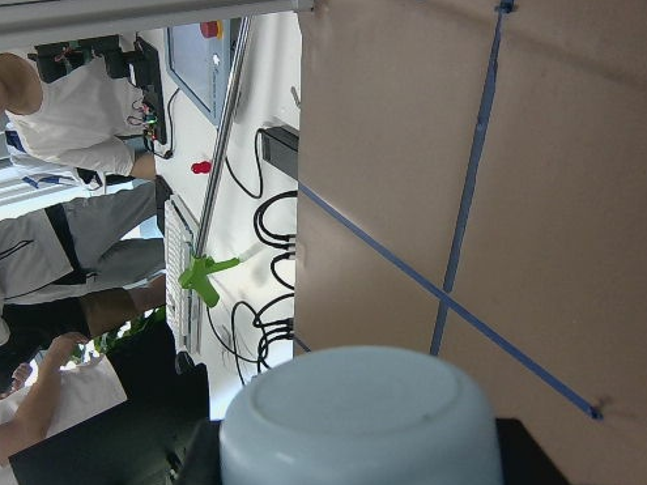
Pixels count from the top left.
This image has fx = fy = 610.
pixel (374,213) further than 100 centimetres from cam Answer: no
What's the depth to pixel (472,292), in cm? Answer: 51.9 centimetres
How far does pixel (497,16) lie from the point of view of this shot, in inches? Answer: 16.3 inches
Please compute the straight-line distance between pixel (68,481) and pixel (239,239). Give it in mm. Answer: 473 millimetres
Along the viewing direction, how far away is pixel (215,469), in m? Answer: 0.131 metres
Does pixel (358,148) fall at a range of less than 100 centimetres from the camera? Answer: yes
